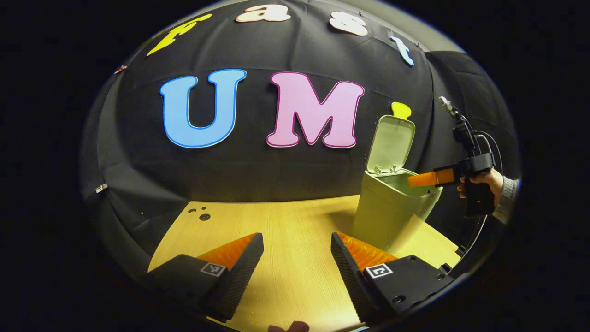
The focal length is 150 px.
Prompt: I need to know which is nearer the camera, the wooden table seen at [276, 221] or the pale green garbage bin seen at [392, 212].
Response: pale green garbage bin

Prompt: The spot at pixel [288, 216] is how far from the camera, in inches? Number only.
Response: 23.5

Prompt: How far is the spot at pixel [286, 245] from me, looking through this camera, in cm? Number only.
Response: 43.5

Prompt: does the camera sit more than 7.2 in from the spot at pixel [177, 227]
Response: Yes

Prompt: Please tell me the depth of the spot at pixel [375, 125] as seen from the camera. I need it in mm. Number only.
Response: 545

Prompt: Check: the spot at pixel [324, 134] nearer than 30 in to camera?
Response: Yes

